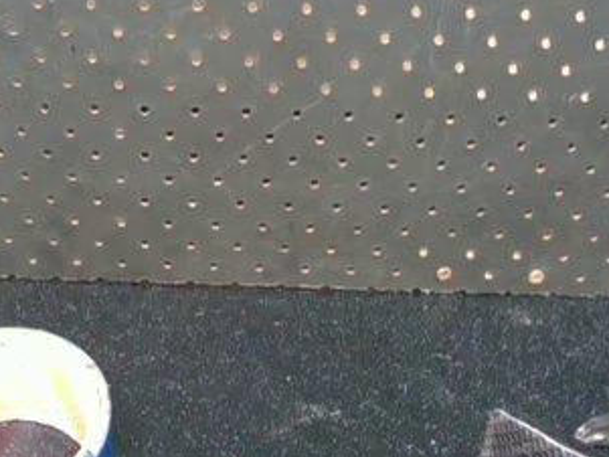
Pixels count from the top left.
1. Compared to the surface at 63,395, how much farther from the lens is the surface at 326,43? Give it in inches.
Around 2.5 inches
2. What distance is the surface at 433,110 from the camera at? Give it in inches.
Around 13.6 inches
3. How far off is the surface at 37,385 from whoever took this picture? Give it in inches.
Around 10.4 inches
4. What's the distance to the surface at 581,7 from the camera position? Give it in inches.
Around 13.0 inches
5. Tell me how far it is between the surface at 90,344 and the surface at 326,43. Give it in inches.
Around 7.4 inches
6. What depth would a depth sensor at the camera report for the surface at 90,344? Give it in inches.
Around 12.7 inches
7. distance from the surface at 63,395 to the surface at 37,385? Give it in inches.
Around 0.6 inches
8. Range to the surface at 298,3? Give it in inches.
Around 12.3 inches
